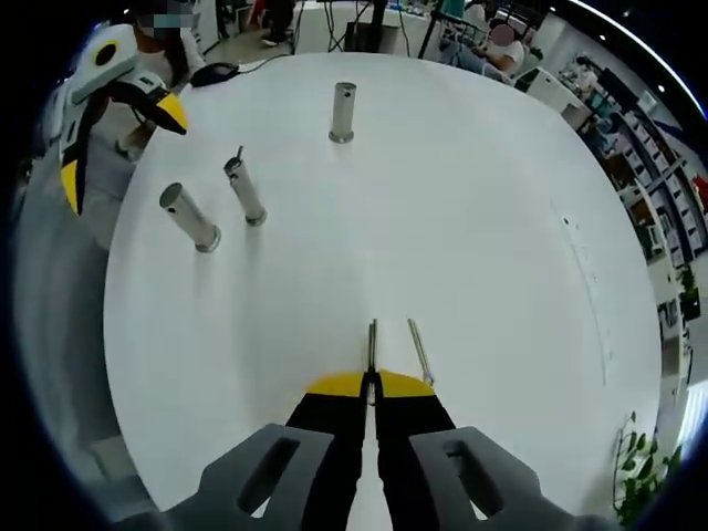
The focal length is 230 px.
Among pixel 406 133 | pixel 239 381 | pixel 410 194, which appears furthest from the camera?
pixel 406 133

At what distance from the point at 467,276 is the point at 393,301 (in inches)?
2.78

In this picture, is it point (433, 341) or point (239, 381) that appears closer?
point (239, 381)

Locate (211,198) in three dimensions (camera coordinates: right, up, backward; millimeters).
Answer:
(-144, 66, -178)

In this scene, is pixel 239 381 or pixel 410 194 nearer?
pixel 239 381

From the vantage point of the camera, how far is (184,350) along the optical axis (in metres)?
0.13

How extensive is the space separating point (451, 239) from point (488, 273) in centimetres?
4.6

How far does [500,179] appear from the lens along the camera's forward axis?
24.3 cm

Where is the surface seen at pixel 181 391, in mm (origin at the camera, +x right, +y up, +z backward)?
(-141, -93, -119)

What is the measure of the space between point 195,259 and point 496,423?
288mm

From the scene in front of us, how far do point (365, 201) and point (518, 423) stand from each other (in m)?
0.25

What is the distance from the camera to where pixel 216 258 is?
6.31 inches

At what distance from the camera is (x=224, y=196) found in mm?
180

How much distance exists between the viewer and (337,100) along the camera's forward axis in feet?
0.58

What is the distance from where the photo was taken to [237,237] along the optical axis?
0.17 m

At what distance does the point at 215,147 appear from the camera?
0.659ft

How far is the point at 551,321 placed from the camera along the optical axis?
185mm
